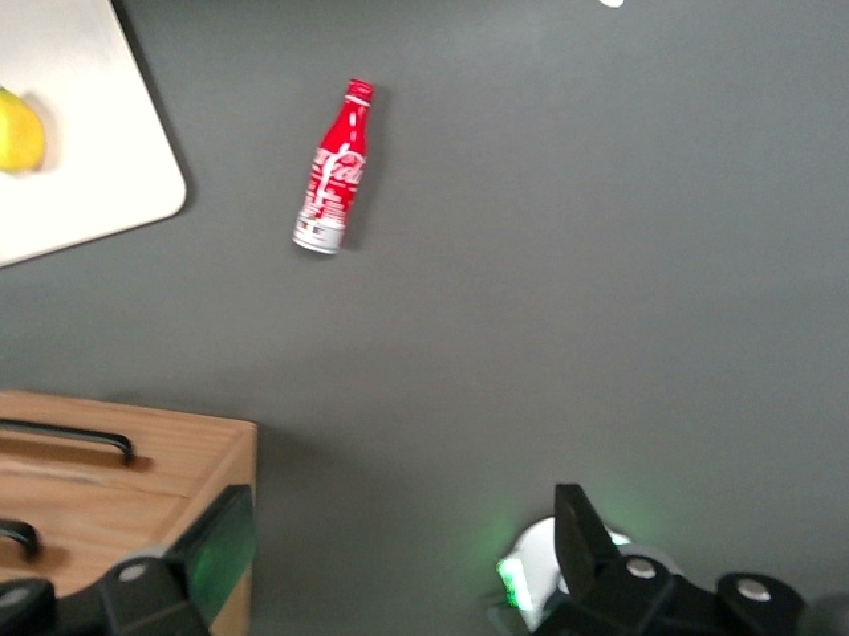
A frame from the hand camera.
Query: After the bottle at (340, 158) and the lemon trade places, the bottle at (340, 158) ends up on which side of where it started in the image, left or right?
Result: Left.
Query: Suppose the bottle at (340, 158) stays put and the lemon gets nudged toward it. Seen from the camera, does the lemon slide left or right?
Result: Right.
